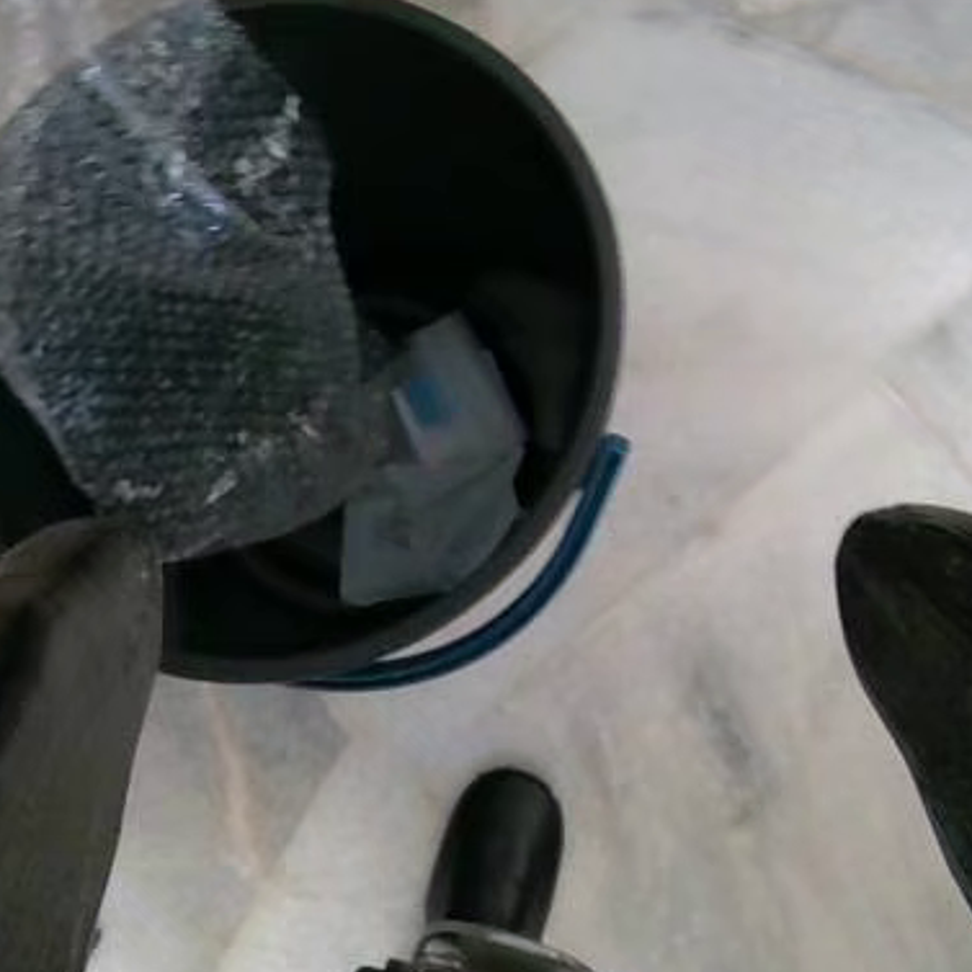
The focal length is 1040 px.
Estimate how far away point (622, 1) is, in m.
0.703
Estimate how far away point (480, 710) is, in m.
0.637
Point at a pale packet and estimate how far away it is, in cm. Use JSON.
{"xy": [421, 467], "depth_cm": 63.0}
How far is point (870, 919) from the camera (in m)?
0.585
